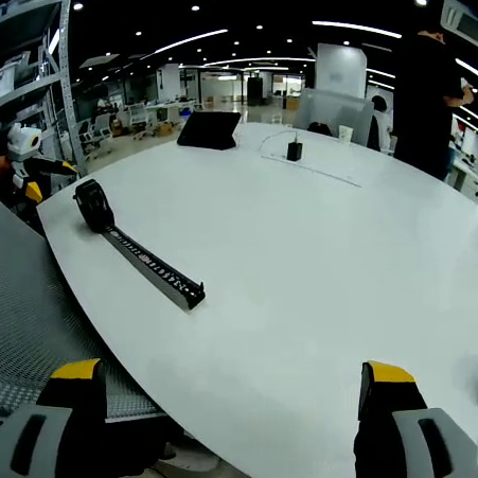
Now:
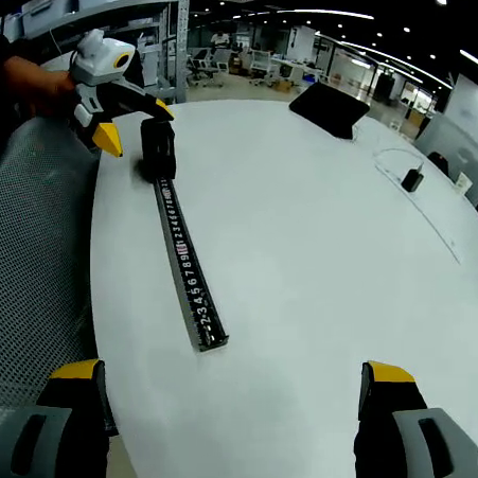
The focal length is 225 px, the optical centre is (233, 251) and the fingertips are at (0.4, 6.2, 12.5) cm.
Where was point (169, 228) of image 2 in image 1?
[129, 252]
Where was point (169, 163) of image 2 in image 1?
[107, 216]
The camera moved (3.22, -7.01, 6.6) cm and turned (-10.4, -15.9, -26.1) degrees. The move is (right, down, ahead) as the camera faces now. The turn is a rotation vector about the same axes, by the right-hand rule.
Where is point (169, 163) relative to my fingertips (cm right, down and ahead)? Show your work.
Match in image 1: (107, 216)
Lens distortion: too large to triangulate
Depth ≈ 28.5 cm
Right of the camera ≈ -8.9 cm
Down from the camera ≈ -12.1 cm
Offset = (right, down, depth) − fingertips = (-8.9, -12.1, 28.5) − (0.4, 6.2, 12.5) = (-9.3, -18.3, 16.0) cm
Between the fingers? no
